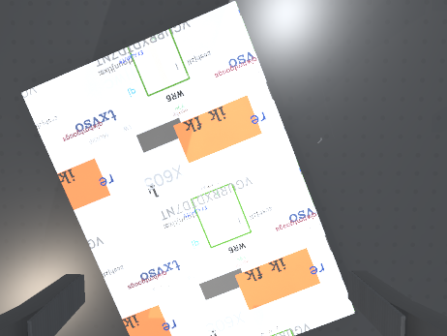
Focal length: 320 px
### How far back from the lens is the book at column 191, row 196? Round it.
Around 24 centimetres.

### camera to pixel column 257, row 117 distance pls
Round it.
Pixel column 257, row 117 sits about 23 centimetres away.

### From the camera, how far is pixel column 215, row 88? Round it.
23 centimetres, roughly.

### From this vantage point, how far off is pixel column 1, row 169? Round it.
Somewhere near 24 centimetres.

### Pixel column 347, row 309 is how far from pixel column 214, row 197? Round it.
It comes to 13 centimetres.

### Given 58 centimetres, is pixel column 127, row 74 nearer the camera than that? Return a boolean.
true

